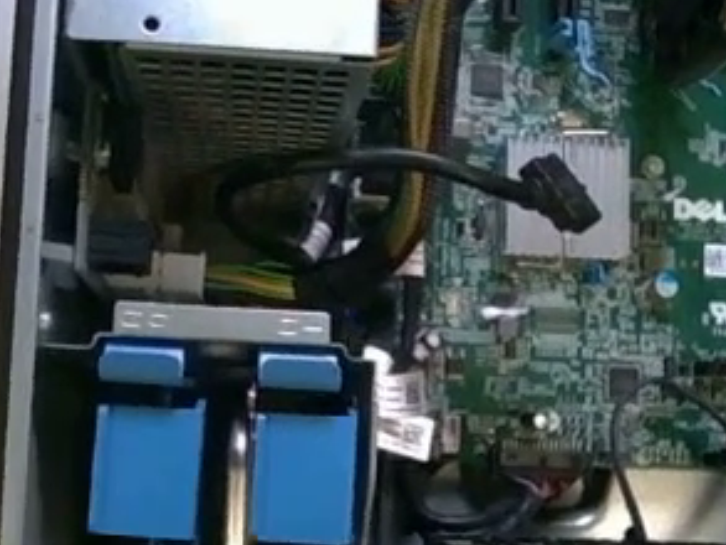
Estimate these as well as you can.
Could you work out the distance between the surface at (x=496, y=526) and the surface at (x=353, y=189)?
[A] 8.1 inches [B] 22.1 inches [C] 4.9 inches [D] 13.4 inches
Answer: C
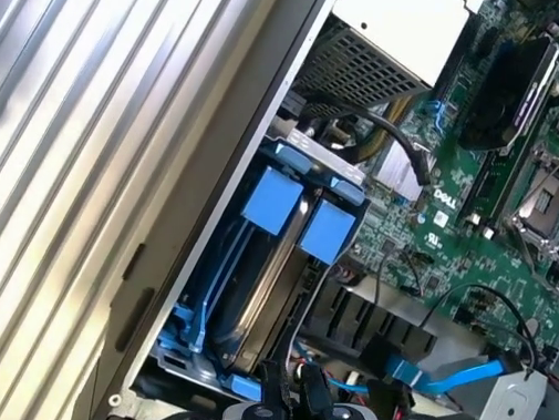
Could you work out the distance between the surface at (x=10, y=29) and the surface at (x=162, y=264)?
[A] 6.0 inches [B] 4.0 inches [C] 2.7 inches [D] 9.0 inches
Answer: D
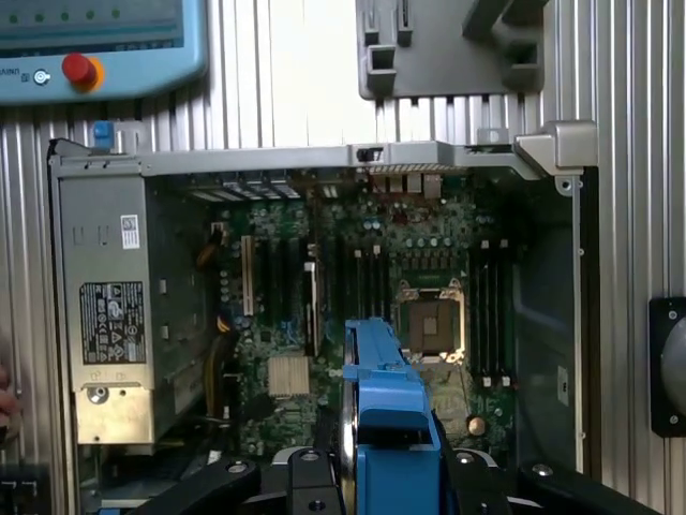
Could you work out the distance between the surface at (x=440, y=337) and the surface at (x=208, y=397)?
[A] 1.2 inches [B] 9.8 inches [C] 4.9 inches [D] 2.4 inches
Answer: B
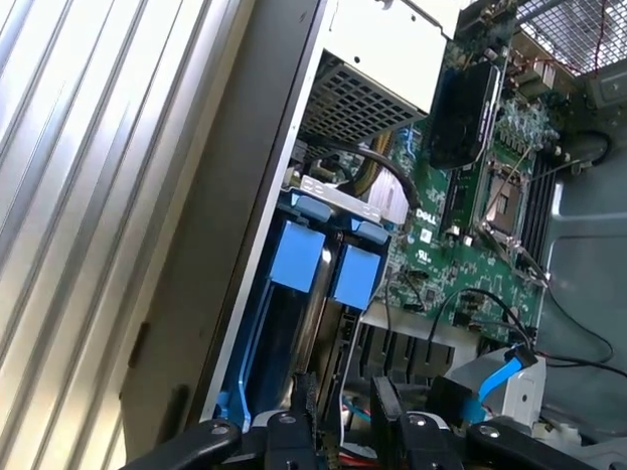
Could you work out the distance between the surface at (x=612, y=227) and the surface at (x=361, y=425)?
[A] 14.4 inches [B] 3.0 inches [C] 6.6 inches
Answer: A
